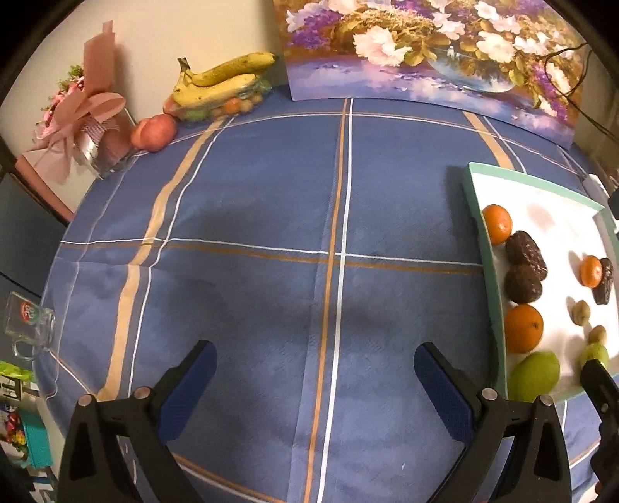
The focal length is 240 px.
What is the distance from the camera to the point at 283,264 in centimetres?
19.9

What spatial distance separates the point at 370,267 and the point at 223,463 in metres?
0.202

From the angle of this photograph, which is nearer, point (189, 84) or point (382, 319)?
point (382, 319)

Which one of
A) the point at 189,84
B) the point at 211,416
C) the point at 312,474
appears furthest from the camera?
the point at 189,84

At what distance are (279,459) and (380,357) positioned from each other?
0.108 m

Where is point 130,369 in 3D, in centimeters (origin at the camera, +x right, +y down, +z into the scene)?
(-18.9, 10.1, 17.5)

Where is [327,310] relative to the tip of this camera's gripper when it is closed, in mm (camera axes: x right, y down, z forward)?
(11, -5, 47)

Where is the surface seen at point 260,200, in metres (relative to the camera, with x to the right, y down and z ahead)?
(-0.053, -0.073, 0.232)

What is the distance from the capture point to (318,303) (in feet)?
0.593

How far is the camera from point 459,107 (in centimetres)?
26.8

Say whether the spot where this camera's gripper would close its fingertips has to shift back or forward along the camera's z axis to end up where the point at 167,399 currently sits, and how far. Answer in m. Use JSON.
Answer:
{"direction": "back", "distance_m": 0.071}

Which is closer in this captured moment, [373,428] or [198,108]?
[373,428]

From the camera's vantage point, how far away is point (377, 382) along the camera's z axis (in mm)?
150

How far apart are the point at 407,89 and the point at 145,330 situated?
481mm

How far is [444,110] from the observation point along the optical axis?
0.272 metres

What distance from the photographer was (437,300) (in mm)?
167

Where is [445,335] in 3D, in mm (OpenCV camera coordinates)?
(100, 48, 155)

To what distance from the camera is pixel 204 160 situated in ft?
0.928

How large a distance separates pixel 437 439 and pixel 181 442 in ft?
0.678

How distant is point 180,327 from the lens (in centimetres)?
18.7

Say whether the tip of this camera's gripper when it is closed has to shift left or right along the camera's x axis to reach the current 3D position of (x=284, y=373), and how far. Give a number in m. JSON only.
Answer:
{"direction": "left", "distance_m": 0.020}

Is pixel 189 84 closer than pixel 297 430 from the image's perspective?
No

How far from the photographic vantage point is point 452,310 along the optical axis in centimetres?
16.1

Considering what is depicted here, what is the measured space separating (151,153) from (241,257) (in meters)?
0.363

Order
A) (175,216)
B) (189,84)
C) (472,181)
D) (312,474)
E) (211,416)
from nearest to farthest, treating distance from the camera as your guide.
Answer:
(312,474)
(211,416)
(472,181)
(175,216)
(189,84)

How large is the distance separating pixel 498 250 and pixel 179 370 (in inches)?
9.77

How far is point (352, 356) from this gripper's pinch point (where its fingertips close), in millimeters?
49
